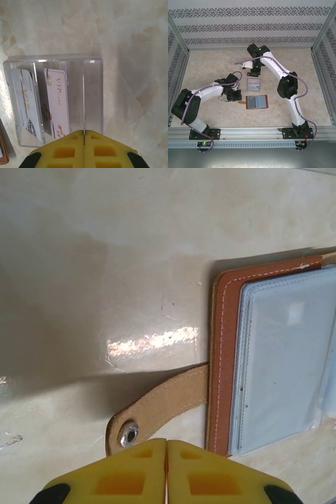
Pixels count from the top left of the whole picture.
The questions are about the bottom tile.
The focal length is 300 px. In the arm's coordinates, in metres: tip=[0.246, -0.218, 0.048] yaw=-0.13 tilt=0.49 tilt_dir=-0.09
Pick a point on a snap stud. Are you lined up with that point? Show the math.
Snap stud: at (129, 433)
Spot straight below the gripper: (138, 413)
Error right in the image ~ -0.005 m
Error up in the image ~ -0.006 m
Image right, in the arm's axes = (cos(yaw), sin(yaw)) = (cos(-0.13), sin(-0.13)) = (0.992, -0.130)
Image up, in the arm's axes = (-sin(yaw), cos(yaw)) = (0.130, 0.992)
Move = error right * image right + error up * image up = -0.005 * (0.992, -0.130) + (-0.006) * (0.130, 0.992) = (-0.006, -0.005) m
New position = tip + move = (0.246, -0.218) + (-0.006, -0.005) = (0.240, -0.223) m
Length of the move = sqrt((-0.006)**2 + (-0.005)**2) = 0.008 m
Lined up (within 0.02 m)? 0.008 < 0.02, so yes
